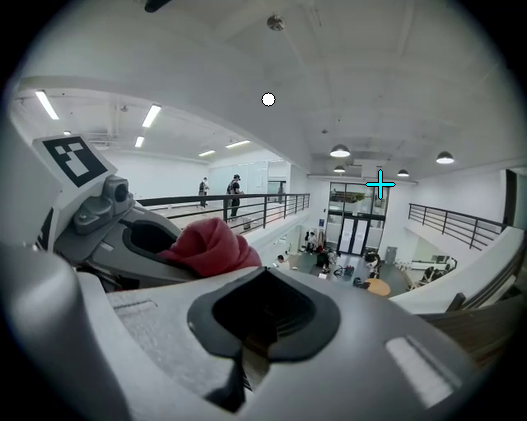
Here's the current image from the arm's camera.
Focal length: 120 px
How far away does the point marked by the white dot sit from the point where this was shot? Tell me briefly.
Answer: Roughly 2.22 m from the viewpoint.
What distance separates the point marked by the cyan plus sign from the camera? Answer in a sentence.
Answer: It's roughly 5.21 m from the lens.
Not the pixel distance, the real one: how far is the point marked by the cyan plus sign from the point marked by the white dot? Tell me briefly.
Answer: approx 6.75 m
